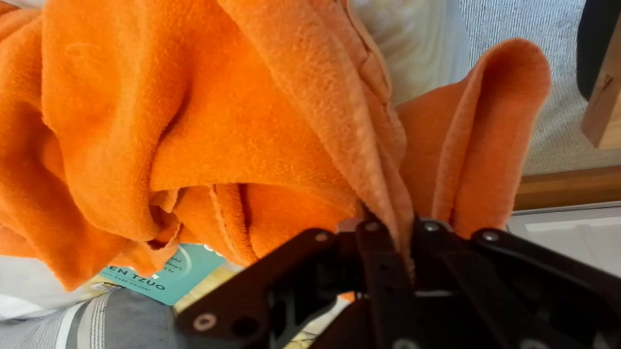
3D distance between pixel [246, 85] and the teal book at [184, 271]: 40.5 cm
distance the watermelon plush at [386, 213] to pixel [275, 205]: not in the image
towel pixel: [219, 106]
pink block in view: NO
